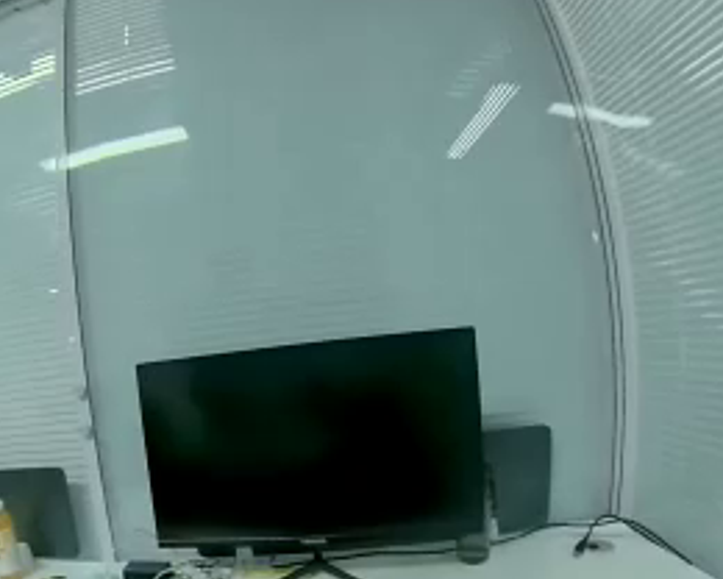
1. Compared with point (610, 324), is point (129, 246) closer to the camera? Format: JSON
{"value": true}
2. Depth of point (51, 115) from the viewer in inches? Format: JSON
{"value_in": 35.2}
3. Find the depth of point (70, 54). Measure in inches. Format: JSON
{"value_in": 36.8}
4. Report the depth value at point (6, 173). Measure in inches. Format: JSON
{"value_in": 33.5}
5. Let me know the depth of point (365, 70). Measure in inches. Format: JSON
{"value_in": 40.2}
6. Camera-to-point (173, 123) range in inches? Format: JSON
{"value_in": 36.7}
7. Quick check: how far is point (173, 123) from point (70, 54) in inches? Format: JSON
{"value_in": 15.6}
